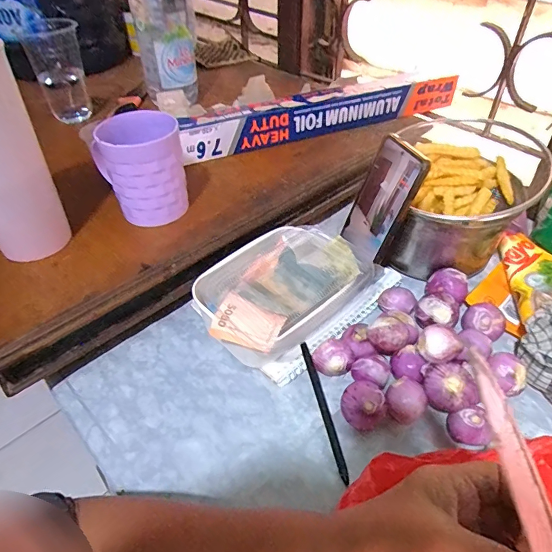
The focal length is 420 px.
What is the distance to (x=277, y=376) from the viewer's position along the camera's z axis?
0.423 meters

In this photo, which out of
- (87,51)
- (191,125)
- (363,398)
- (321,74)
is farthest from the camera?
(321,74)

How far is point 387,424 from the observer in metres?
0.392

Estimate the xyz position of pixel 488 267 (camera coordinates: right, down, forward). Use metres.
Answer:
(0.271, -0.011, 0.539)

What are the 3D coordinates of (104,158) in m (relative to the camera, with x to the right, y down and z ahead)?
(-0.174, -0.119, 0.427)

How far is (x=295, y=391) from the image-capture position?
41.8 cm

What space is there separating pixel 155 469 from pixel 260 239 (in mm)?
259

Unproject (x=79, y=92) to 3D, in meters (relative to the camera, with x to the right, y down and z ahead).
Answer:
(-0.321, -0.300, 0.690)

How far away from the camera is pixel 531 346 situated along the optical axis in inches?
16.50

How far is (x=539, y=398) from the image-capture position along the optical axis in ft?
1.339

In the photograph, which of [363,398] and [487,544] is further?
[363,398]

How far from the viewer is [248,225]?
19.16 inches

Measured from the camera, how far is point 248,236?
48.4 centimetres

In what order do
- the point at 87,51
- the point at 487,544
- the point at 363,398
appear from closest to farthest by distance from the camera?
the point at 487,544, the point at 363,398, the point at 87,51

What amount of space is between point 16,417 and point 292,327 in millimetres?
271

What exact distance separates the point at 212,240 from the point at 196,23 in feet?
2.509

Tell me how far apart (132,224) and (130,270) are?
7.6 centimetres

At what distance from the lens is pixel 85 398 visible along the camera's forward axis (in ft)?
1.353

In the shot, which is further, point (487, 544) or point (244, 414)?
point (244, 414)

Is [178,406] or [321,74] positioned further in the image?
[321,74]

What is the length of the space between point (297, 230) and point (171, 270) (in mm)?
148

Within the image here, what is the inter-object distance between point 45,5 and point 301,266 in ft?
2.088

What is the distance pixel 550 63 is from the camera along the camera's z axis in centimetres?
58.4
